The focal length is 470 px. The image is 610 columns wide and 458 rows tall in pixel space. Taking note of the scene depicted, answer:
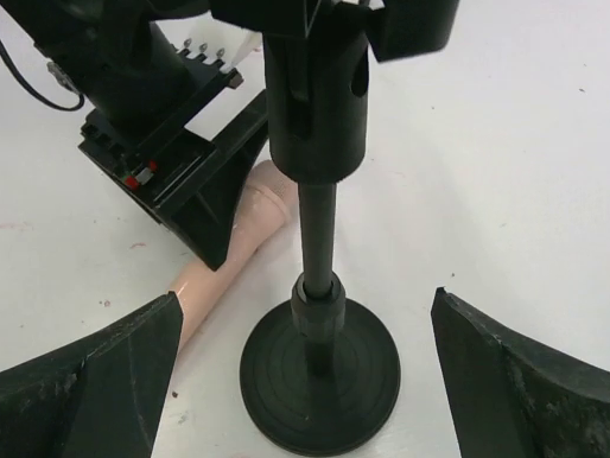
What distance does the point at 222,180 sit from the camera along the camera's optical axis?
0.940ft

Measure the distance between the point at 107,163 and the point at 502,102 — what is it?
0.358m

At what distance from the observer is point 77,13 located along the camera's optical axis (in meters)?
0.204

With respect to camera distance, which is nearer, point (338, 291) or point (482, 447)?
point (482, 447)

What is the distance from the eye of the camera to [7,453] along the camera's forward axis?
70 millimetres

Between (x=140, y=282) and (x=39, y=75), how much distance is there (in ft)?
0.892

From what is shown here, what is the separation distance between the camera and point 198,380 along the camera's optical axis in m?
0.322

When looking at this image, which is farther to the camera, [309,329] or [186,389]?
[186,389]

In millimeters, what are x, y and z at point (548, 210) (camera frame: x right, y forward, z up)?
(204, 379, 15)

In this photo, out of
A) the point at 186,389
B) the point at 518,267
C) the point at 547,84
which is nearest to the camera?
the point at 186,389

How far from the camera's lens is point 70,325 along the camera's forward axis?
34.6 cm

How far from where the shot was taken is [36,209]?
400 mm

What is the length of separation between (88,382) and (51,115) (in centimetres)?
43.5

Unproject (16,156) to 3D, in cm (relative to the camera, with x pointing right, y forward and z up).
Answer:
(-26.1, 43.1, 6.6)

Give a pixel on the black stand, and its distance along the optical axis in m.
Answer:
[319,224], 0.154 m

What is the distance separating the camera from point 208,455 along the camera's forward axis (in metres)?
0.297

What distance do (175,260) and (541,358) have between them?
1.047 feet

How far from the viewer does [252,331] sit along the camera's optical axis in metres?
0.330
